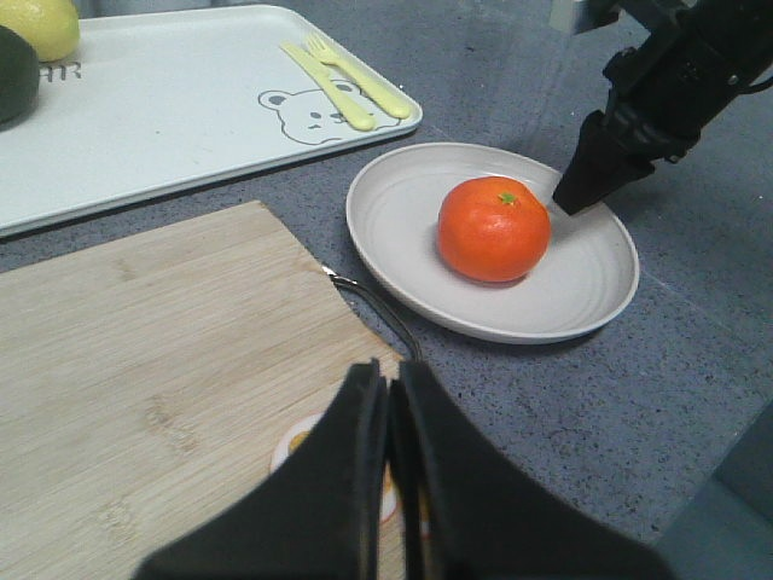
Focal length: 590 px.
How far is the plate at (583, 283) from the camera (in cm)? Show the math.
Real size ≈ 19.3 cm
Edge pixels: (348, 196), (634, 292)
Apparent size = √((634 - 348)² + (292 - 196)²) = 302 px
Depth = focal length · real size / apparent size = 590 · 19.3 / 302 = 37.7 cm
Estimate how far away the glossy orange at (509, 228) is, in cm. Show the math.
Real size ≈ 7.0 cm
Edge pixels: (437, 228), (550, 228)
Apparent size = 550 - 437 = 113 px
Depth = focal length · real size / apparent size = 590 · 7.0 / 113 = 36.5 cm
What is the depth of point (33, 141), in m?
0.416
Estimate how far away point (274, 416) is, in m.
0.277
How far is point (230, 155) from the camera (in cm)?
44.4
